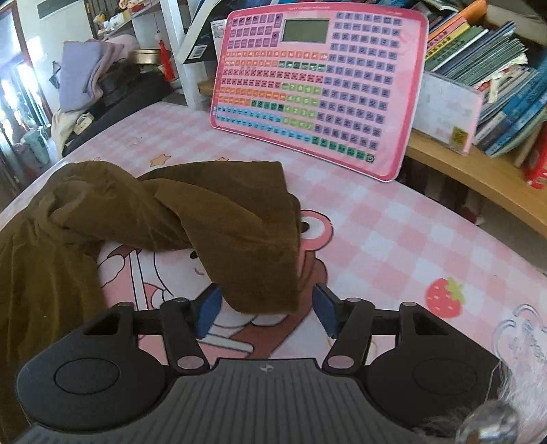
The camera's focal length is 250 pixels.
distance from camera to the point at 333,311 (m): 0.094
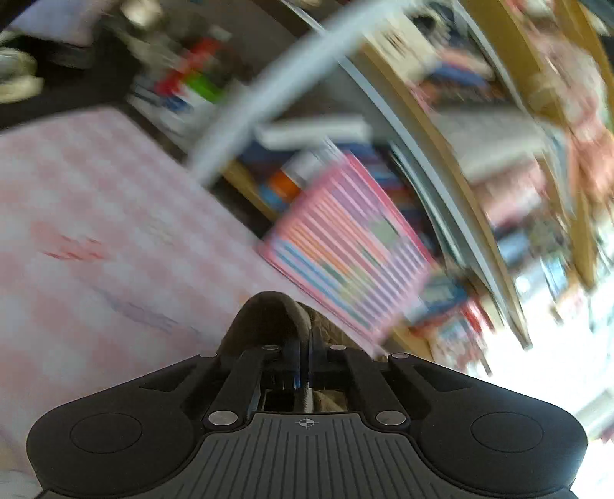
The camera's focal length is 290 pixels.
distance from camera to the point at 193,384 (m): 0.072
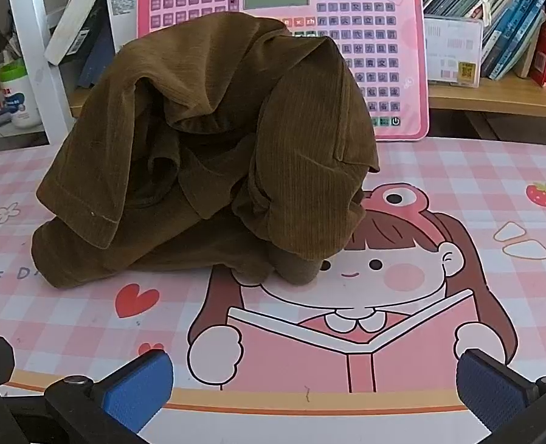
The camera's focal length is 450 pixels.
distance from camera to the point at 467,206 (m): 0.363
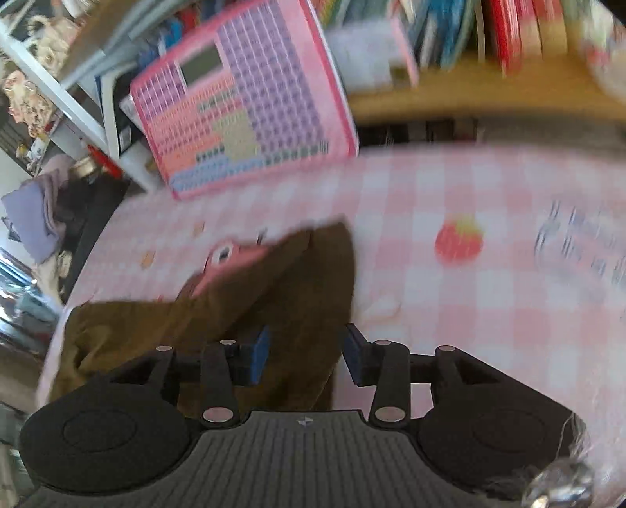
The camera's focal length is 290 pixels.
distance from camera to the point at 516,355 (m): 0.135
